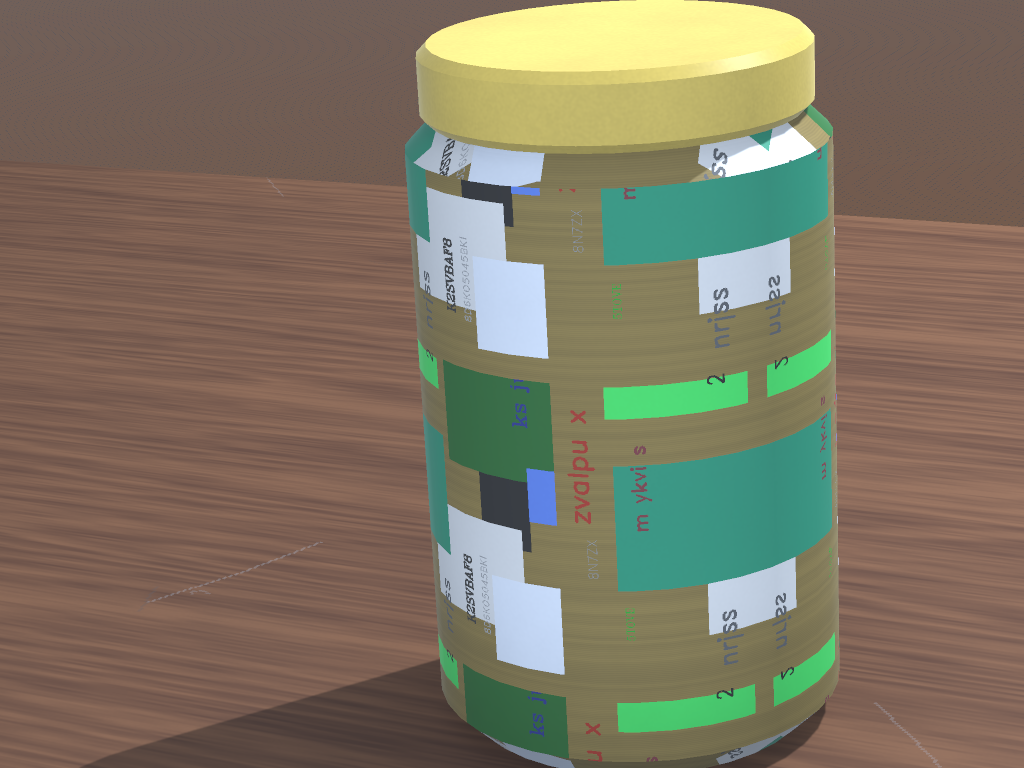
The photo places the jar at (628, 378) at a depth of 0.441 m.
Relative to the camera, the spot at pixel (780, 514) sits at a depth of 0.460 m.
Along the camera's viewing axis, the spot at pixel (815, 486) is 0.468 m out.
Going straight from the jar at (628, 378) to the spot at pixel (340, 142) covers 3.506 m.
